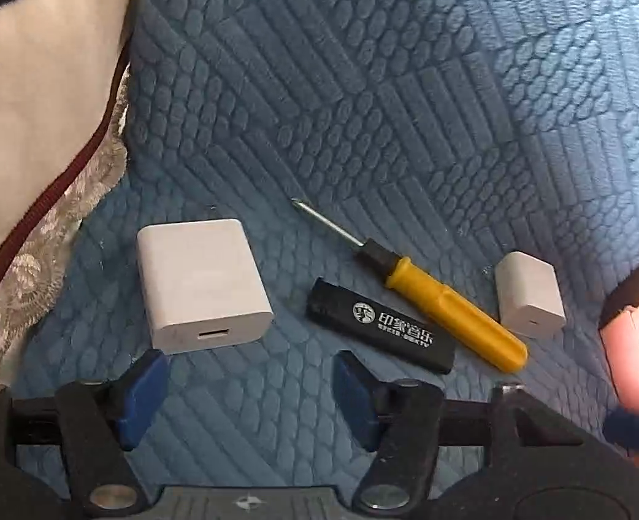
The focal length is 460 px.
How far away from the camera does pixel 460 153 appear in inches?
9.52

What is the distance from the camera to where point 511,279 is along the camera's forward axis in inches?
10.63

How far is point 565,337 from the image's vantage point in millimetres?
283

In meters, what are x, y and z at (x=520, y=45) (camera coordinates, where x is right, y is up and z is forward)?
(0.102, 0.103, 0.192)

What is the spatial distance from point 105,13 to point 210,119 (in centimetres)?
7.9

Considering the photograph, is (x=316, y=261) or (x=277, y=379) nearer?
(x=277, y=379)

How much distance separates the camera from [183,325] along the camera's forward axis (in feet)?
0.584

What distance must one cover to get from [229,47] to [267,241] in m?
0.102

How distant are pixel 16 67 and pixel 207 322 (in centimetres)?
12.2

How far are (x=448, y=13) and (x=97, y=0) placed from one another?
5.97 inches

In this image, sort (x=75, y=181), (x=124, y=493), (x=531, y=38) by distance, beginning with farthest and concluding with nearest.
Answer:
(x=531, y=38) > (x=75, y=181) > (x=124, y=493)

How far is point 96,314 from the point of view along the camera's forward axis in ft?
0.607

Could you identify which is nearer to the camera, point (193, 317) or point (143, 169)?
point (193, 317)

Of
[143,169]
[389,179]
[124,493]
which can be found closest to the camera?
[124,493]

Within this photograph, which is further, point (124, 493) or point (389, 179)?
point (389, 179)

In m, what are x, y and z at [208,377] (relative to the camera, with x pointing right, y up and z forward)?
(-0.047, -0.051, 0.190)

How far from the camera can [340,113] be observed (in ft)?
0.733

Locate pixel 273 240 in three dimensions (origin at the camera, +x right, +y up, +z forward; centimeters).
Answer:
(-2.4, 1.1, 24.4)

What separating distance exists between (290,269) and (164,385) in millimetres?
121

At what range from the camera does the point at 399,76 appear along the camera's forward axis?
0.209 m

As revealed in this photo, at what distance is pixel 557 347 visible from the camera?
0.907 ft

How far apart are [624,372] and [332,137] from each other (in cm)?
26.7

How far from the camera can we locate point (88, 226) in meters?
0.205
